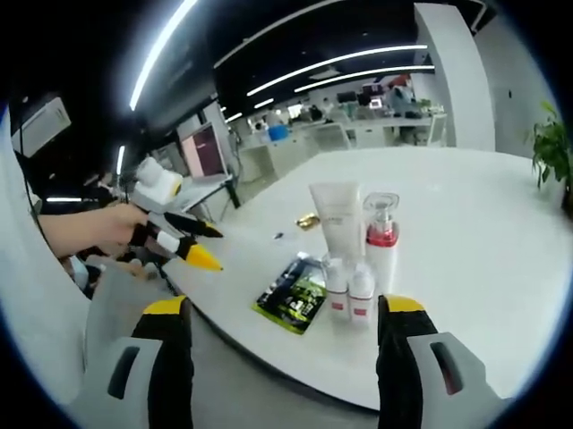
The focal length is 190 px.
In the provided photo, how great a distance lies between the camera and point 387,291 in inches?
8.69

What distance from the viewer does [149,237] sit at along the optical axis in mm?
274

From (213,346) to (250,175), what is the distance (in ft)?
12.181

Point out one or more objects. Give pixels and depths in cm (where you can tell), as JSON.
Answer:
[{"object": "red band", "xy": [381, 234]}, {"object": "white tube", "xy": [334, 219], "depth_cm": 22.2}]

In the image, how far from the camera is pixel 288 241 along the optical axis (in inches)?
18.31

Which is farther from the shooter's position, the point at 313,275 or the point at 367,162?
the point at 367,162

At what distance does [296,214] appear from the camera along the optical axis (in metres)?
0.575

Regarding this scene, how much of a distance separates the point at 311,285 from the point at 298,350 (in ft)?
0.404

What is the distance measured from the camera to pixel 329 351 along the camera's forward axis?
7.93 inches

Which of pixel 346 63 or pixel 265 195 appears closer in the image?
pixel 265 195

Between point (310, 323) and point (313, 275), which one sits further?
point (313, 275)

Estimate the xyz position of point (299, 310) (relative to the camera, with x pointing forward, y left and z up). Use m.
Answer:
(0.277, -0.026, -0.151)

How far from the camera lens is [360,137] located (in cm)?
214.8

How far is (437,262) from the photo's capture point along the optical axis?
248 millimetres

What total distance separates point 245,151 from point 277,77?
238.7 cm

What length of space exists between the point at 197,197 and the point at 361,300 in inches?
25.45

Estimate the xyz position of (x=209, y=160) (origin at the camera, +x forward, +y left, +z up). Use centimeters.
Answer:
(74.3, 31.2, 23.7)

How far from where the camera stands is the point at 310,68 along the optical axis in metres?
3.648
